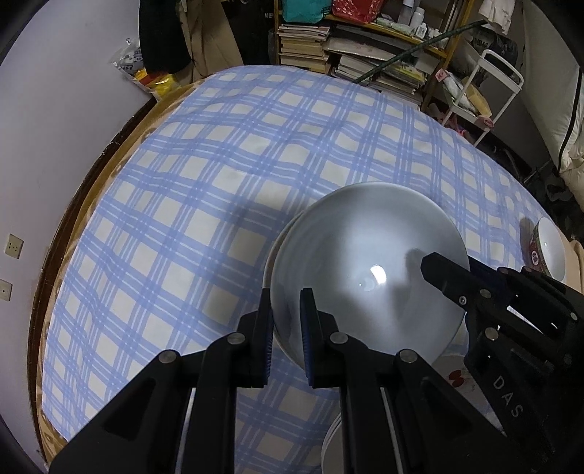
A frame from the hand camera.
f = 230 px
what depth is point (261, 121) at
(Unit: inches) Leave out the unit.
10.3

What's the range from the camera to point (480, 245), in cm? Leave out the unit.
21.1

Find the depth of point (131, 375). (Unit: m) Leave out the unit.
0.156

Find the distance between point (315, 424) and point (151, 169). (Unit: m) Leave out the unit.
0.343

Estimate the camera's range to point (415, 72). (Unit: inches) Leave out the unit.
24.9

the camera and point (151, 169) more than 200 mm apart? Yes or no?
Yes.

